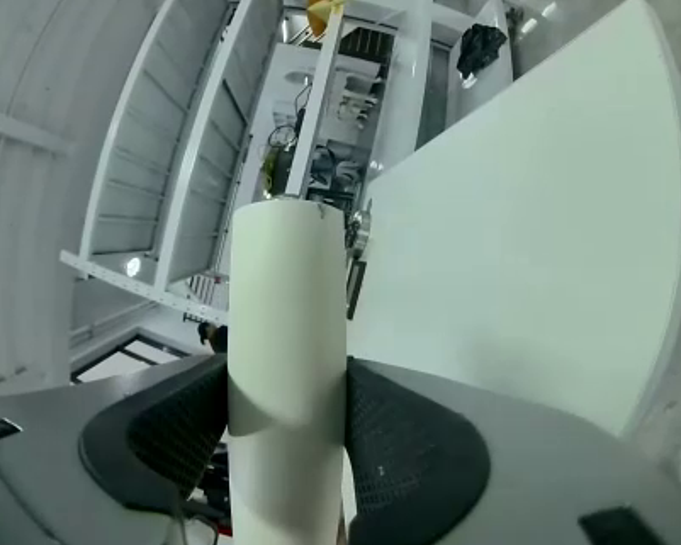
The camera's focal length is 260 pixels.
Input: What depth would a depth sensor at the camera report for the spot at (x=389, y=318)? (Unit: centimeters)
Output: It's 43.3 centimetres away.
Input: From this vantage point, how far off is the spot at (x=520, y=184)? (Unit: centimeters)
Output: 19.7 centimetres.
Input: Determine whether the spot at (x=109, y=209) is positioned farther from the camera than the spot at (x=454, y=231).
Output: yes
